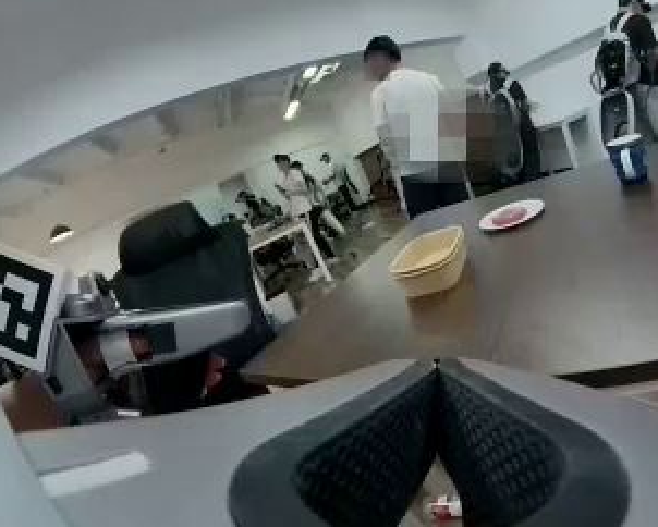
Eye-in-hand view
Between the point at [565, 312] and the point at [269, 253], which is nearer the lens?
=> point at [565, 312]
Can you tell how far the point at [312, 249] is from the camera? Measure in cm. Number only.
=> 379
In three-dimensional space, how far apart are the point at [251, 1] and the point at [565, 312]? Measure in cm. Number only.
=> 345
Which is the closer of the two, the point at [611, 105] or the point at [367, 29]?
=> point at [611, 105]
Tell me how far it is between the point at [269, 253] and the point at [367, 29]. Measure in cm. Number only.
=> 290
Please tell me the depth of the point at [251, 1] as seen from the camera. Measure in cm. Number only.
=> 254
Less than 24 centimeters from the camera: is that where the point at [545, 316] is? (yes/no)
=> no
